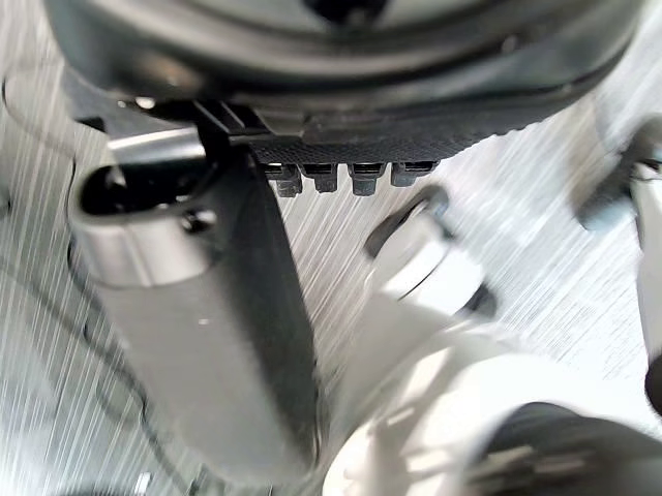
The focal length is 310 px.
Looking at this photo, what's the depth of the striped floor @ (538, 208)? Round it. 55 centimetres
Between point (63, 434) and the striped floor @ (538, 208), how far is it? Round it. 135 centimetres
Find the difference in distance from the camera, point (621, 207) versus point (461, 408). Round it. 34 centimetres
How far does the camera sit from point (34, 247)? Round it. 75 centimetres
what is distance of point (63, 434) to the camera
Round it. 91 centimetres
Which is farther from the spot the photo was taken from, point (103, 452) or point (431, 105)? Point (103, 452)
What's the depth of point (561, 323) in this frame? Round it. 60 centimetres
